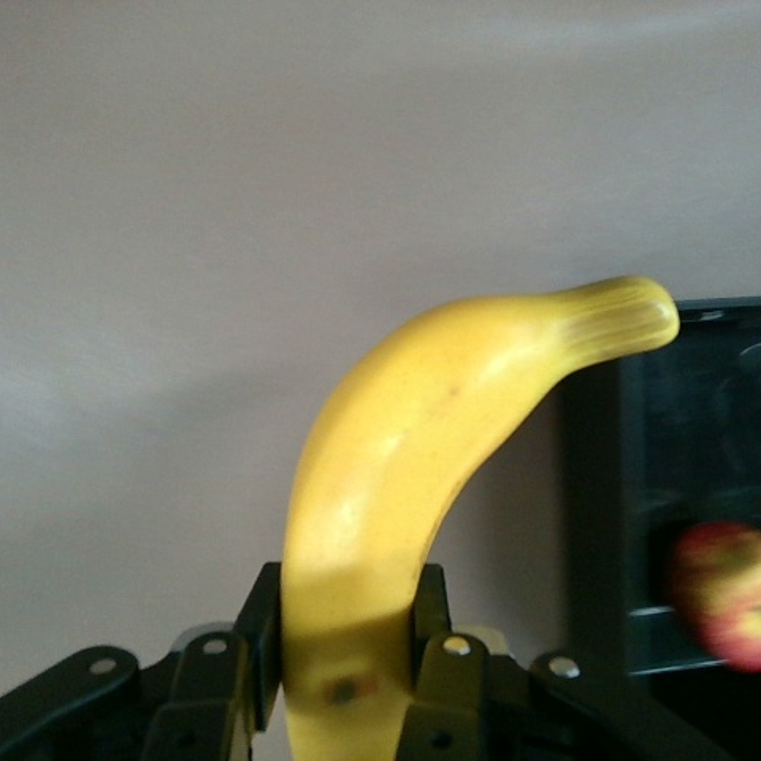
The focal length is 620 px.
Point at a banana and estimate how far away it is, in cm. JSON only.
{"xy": [409, 424], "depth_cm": 12.7}
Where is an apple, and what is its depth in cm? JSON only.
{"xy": [749, 598], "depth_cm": 31.6}
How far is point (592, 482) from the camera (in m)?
0.325
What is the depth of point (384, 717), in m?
0.131
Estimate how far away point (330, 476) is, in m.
0.130
